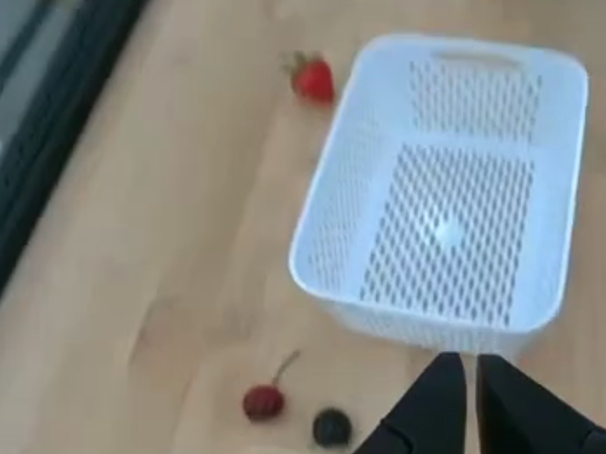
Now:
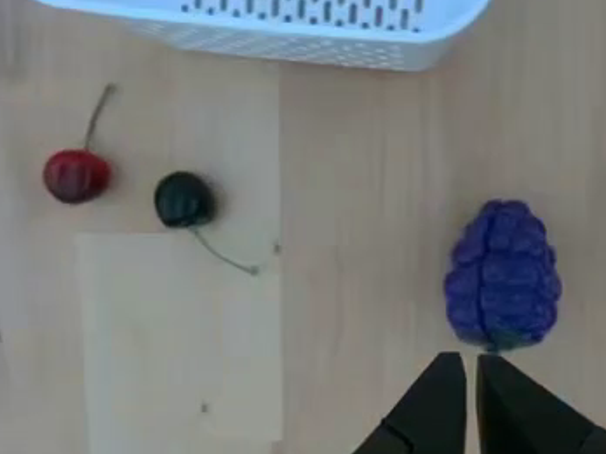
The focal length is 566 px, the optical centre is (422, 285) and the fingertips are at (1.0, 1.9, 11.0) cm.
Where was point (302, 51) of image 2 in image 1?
[430, 334]
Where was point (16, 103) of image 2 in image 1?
[237, 356]
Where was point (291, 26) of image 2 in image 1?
[426, 313]
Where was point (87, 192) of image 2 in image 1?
[270, 414]
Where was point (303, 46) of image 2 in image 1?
[431, 329]
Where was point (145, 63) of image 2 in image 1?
[323, 337]
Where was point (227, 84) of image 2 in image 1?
[372, 354]
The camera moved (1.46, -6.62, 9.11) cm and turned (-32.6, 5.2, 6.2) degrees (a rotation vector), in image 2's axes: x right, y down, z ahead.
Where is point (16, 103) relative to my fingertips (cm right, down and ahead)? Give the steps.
Match in image 1: (237, 356)
Lens distortion: small
Corrected for the turn = (237, 356) rotated by (32.6, -5.2, -6.2) degrees = (148, 39)
Parallax in x = 148 - 16 = 132 px
Pixels from centre = 148 - 422 = -274 px
Depth = (focal length × move right - pixels from centre × move ahead) / parallax = (566 × 1.46 - (-274) × 9.11) / 132 = (826.36 - (-2496.14)) / 132 = 3322.5 / 132 = 25.2 cm
Right of the camera ≈ -18.4 cm
Down from the camera ≈ -8.2 cm
From the fingertips = (right, down, depth) - fingertips = (-18.4, -8.2, 25.2) - (1.0, 1.9, 11.0) = (-19.4, -10.1, 14.2) cm
Would the fingertips close on that exact spot? no
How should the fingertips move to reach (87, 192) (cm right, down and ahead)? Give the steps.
Match in image 1: (270, 414)
Lens distortion: small
Corrected for the turn = (270, 414) rotated by (32.6, -5.2, -6.2) degrees = (205, 101)
Parallax in x = 205 - 87 = 118 px
Pixels from centre = 205 - 422 = -217 px
Depth = (focal length × move right - pixels from centre × move ahead) / parallax = (566 × 1.46 - (-217) × 9.11) / 118 = (826.36 - (-1976.87)) / 118 = 2803.23 / 118 = 23.8 cm
Right of the camera = (x - centre x) × depth / focal length = (87 - 422) × 23.8 / 566 = -14.1 cm
Down from the camera = (y - centre y) × depth / focal length = (192 - 285) × 23.8 / 566 = -3.9 cm
From the fingertips = (right, down, depth) - fingertips = (-14.1, -3.9, 23.8) - (1.0, 1.9, 11.0) = (-15.1, -5.8, 12.8) cm
Would the fingertips close on that exact spot? no
